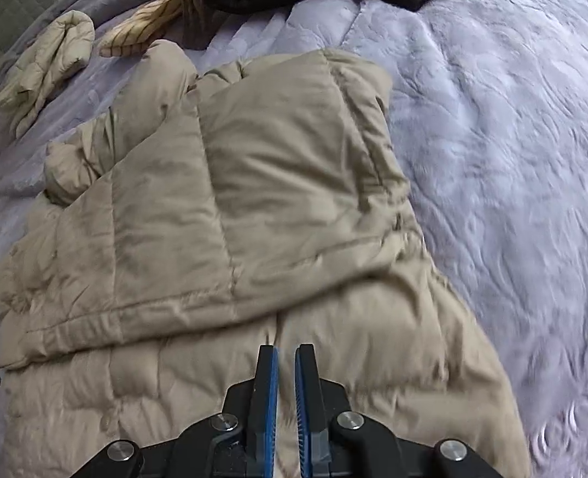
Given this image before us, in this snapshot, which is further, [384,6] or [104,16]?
[104,16]

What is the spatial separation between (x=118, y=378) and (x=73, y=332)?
0.06 m

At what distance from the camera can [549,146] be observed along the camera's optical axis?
171 mm

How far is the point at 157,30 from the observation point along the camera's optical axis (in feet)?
1.38

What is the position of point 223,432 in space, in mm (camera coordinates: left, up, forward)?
(16, -45, 68)

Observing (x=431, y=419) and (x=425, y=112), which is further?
(x=425, y=112)

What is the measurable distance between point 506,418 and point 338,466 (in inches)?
4.79

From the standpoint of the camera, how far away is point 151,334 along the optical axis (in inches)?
7.69

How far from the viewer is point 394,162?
0.18 m

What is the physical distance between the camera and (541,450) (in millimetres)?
120

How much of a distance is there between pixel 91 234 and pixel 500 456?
316 millimetres

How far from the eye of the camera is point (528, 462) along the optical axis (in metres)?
0.11

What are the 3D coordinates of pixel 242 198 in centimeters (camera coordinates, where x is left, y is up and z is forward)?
(2.9, 2.3, 19.0)

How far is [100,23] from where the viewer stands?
637mm

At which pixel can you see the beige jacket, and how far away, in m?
[210,204], 0.195 m

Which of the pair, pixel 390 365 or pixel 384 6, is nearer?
pixel 390 365

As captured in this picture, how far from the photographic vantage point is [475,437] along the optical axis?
0.13 meters

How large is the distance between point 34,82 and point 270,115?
724mm
